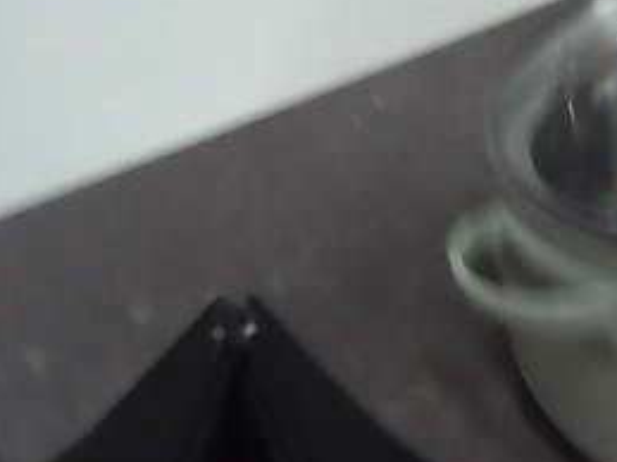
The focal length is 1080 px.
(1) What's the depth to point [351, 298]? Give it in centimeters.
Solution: Somewhere near 61.2 centimeters.
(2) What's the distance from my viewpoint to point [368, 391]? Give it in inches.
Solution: About 21.5 inches from the camera.
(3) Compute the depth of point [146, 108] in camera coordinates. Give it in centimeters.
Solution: Roughly 81.3 centimeters from the viewpoint.
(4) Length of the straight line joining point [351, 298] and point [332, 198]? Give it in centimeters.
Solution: Estimated: 10.9 centimeters.
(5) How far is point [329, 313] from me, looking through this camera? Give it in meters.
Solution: Depth: 0.606 meters.
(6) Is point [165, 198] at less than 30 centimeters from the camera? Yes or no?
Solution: no
